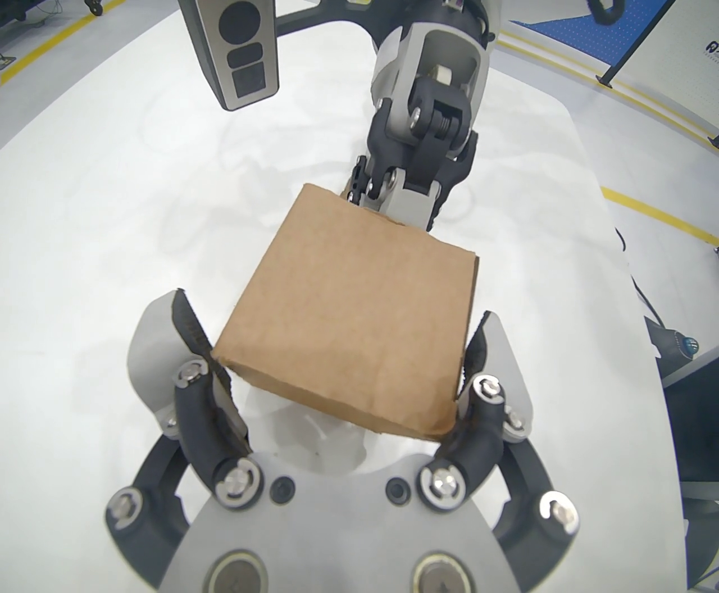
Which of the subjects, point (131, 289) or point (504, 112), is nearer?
point (131, 289)

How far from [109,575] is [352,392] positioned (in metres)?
0.143

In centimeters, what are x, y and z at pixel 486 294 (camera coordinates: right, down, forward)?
(11.6, -0.5, 21.6)

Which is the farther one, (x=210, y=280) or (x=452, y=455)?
(x=210, y=280)

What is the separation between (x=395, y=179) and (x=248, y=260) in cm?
11.6

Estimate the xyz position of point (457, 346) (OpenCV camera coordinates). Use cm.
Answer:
(4.2, 1.7, 9.9)

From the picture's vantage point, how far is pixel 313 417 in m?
0.152

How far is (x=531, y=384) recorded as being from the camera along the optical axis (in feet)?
0.621

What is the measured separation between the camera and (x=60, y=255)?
16.0 centimetres

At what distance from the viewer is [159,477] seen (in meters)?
0.069

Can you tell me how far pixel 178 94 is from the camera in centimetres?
24.4

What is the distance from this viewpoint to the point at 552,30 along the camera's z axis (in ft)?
6.658

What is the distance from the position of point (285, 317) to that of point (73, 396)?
135 mm

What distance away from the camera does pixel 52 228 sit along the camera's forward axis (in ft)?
0.544

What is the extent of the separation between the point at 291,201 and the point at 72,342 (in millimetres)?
168

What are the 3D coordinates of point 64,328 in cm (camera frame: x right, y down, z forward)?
(-15.9, 1.6, 14.3)

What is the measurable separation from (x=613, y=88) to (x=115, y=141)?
3.773 meters

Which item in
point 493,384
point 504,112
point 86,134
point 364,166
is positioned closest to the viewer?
point 493,384

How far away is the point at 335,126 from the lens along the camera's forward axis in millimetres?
265

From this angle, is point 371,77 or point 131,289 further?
point 371,77

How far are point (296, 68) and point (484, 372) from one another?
37.3cm

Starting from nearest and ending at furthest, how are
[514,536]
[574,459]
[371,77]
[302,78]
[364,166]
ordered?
[514,536]
[364,166]
[574,459]
[302,78]
[371,77]

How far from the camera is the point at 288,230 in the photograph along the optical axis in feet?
0.347
